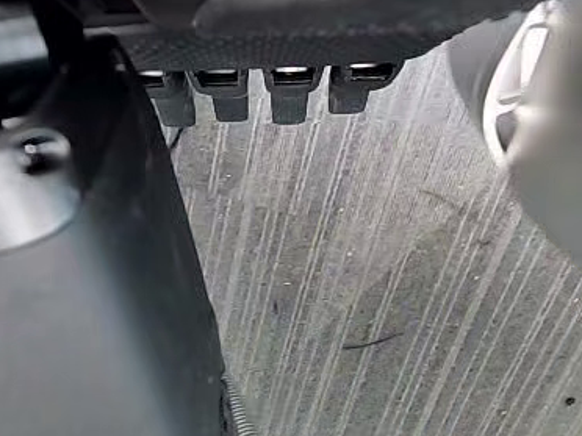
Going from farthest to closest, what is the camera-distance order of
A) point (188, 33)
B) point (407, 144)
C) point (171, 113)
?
point (407, 144) > point (171, 113) > point (188, 33)

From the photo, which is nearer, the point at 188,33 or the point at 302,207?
the point at 188,33

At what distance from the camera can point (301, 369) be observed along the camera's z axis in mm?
774

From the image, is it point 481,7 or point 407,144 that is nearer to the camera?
point 481,7

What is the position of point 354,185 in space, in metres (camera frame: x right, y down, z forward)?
(0.085, -0.044, 0.652)

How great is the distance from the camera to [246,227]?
69.0 centimetres

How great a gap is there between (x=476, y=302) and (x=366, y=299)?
0.496 ft

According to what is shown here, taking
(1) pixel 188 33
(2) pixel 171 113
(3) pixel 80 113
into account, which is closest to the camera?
(3) pixel 80 113

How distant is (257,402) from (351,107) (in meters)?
0.755

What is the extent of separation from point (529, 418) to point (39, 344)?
863 millimetres

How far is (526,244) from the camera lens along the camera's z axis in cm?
66.2

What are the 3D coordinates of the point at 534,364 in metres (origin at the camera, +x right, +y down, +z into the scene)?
(0.352, 0.214, 0.728)

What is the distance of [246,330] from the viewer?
2.480ft

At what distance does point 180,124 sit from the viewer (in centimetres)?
14.0

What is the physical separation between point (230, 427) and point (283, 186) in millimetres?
578

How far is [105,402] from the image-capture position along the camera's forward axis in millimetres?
56

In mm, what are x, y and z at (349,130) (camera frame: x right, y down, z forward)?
(76, -114, 624)

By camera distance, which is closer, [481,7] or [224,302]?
[481,7]

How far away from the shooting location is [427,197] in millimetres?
650

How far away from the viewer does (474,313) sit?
2.322 feet

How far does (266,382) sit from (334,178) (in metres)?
0.365

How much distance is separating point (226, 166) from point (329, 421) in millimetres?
462

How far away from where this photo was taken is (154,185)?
0.205ft
